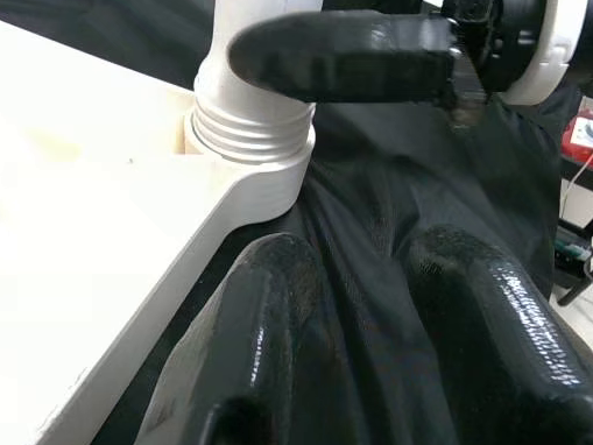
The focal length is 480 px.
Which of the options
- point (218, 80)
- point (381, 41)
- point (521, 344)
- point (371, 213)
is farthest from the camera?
point (371, 213)

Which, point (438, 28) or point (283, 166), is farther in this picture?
point (283, 166)

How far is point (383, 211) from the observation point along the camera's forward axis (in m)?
0.257

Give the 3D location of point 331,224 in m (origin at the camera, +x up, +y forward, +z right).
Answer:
(-0.001, 0.247, 0.019)

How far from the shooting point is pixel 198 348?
0.210ft

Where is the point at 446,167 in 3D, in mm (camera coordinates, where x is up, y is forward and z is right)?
(33, 281, 91)

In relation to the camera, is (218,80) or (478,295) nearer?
(478,295)

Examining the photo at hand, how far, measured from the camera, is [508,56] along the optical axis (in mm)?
150

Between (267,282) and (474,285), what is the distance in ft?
0.103

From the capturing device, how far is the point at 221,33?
174 millimetres

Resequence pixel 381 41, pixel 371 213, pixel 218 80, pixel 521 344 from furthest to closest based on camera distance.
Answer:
1. pixel 371 213
2. pixel 218 80
3. pixel 381 41
4. pixel 521 344

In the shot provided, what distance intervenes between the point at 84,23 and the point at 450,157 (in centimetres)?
26.1

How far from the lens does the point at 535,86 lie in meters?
0.156

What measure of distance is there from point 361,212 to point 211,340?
0.199 m

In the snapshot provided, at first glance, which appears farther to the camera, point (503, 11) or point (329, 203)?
point (329, 203)

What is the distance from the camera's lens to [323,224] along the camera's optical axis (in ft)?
0.805

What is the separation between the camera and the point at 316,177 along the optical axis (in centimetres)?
26.8

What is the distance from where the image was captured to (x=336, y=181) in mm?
268

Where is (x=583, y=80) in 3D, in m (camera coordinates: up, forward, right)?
(0.052, 0.166, 0.104)

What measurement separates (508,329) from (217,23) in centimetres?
15.4

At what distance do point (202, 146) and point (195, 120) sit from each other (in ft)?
0.036

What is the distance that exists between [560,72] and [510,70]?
0.016m

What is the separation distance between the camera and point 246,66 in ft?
0.503
